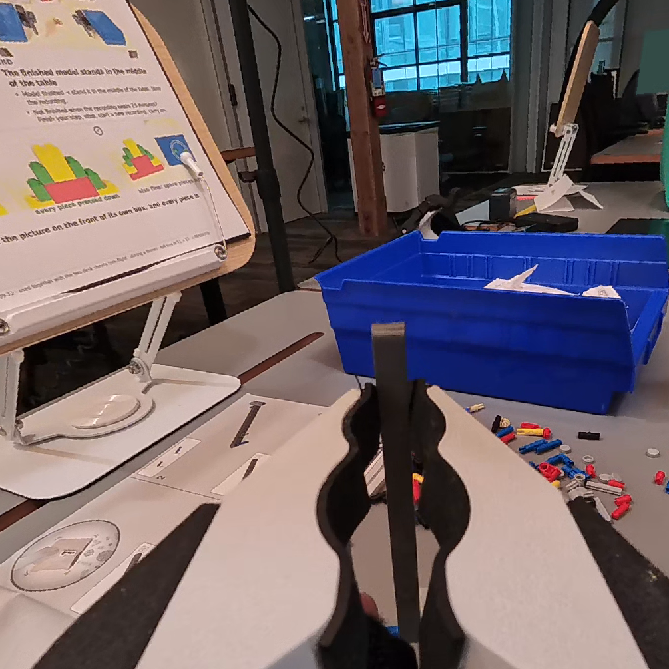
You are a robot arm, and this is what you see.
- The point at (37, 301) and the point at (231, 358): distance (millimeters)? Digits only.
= 271
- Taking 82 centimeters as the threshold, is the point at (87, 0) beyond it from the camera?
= Nope
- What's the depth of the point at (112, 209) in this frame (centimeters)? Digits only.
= 47.1
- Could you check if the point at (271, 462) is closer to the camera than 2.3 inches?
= Nope
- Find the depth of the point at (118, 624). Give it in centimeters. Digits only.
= 7.1
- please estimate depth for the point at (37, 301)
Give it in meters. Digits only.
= 0.400
